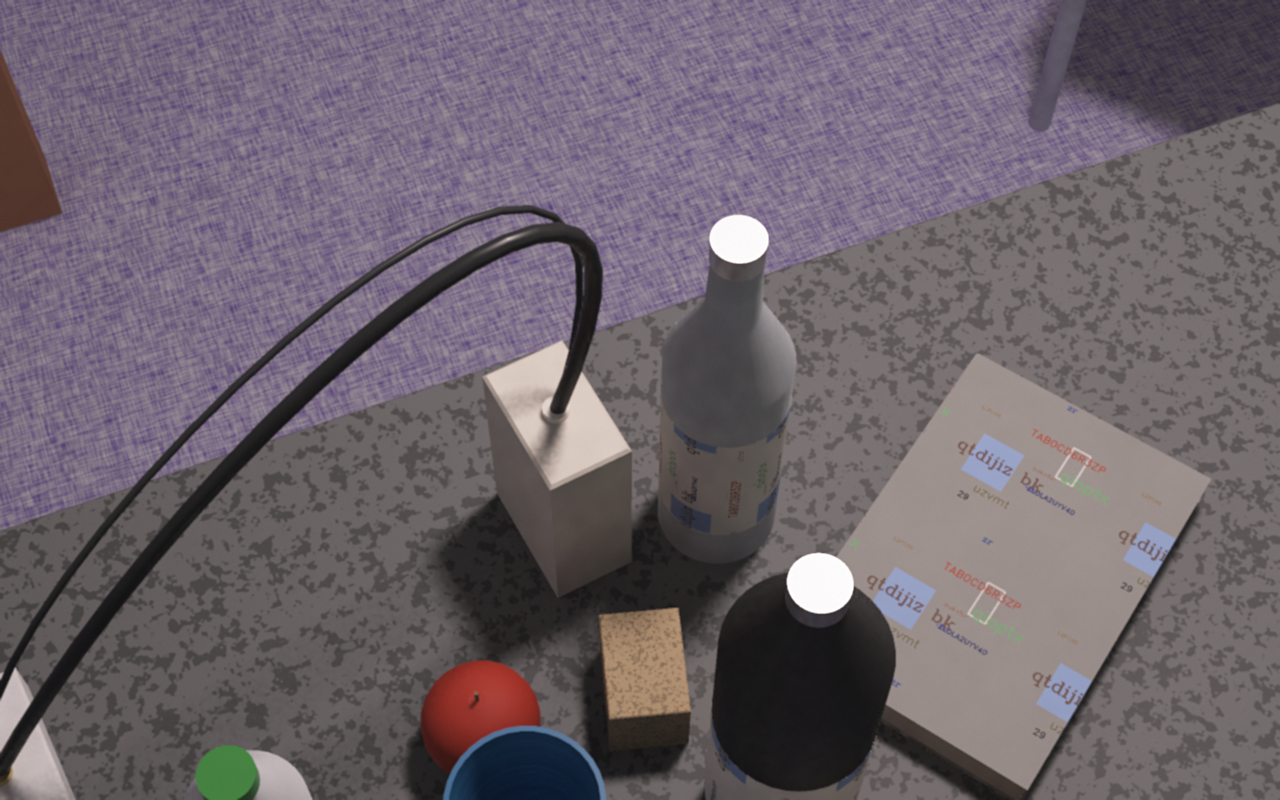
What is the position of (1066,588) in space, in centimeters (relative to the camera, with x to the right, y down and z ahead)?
(26.3, 11.6, 120.0)

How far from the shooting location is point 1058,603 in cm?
119.5

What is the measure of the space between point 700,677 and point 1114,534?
0.275m

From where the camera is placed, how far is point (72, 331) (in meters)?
2.285

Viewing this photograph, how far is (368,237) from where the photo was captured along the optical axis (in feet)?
7.731

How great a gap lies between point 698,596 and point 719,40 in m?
1.423

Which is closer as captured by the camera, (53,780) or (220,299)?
(53,780)

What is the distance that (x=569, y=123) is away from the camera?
8.033 ft

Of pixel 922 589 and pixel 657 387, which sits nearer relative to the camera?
pixel 922 589

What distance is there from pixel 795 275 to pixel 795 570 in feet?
1.611

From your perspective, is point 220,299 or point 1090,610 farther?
point 220,299

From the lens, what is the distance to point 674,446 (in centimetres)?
113.8

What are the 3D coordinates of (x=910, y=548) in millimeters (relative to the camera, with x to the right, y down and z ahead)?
(169, 93, 1214)

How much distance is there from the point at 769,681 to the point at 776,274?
1.588ft

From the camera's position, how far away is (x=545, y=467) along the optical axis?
110.6 centimetres

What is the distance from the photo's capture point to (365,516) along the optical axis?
4.117 feet

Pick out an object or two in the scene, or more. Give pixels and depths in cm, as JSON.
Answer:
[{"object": "bottle", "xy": [725, 406], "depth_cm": 107.5}]

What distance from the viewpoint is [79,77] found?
8.145ft
